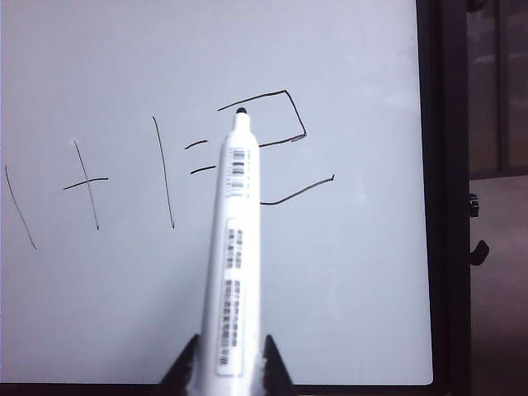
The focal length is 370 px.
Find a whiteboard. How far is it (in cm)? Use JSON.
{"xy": [355, 289], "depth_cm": 42.8}
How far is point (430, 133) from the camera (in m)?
0.358
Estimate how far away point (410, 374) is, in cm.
45.4
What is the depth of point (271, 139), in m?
0.388
